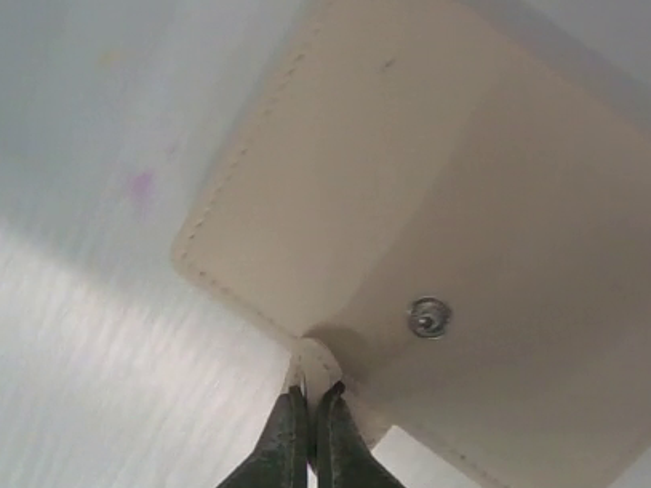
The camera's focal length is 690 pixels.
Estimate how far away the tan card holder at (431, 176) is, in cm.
13.7
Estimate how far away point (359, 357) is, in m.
0.149
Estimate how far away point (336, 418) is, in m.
0.126
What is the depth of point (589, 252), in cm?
13.3
